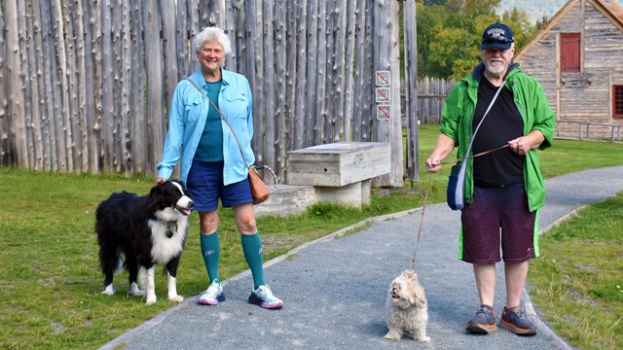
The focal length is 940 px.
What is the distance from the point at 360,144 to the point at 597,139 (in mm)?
24435

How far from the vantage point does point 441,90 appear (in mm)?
41125

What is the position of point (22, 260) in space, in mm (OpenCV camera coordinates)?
(-2775, 819, 9055)

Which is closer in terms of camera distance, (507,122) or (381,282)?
(507,122)

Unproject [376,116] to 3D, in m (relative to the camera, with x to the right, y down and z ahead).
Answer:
(1.01, -0.92, 14.69)

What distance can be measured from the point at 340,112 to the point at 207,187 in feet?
25.0

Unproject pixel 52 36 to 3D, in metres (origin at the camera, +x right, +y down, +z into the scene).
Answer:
(-4.13, -2.21, 15.00)

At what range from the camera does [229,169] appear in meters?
6.97

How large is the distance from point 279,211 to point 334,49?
143 inches

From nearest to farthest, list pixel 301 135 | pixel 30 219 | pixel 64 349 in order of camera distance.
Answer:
pixel 64 349, pixel 30 219, pixel 301 135

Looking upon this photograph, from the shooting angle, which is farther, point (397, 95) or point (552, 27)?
point (552, 27)

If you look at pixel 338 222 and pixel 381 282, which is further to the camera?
pixel 338 222

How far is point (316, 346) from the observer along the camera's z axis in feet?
20.0

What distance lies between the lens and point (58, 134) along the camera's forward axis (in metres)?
15.1

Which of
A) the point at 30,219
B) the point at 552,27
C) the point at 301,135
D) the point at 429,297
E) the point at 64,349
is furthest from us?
the point at 552,27

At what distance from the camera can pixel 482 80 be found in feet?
21.6

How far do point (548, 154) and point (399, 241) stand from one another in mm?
16645

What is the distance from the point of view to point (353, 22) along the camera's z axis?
14.5 meters

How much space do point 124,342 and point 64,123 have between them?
9683 mm

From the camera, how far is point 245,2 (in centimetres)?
1371

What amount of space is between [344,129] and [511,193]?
818 cm

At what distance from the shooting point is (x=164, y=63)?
14.1 metres

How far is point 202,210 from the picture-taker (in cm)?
707
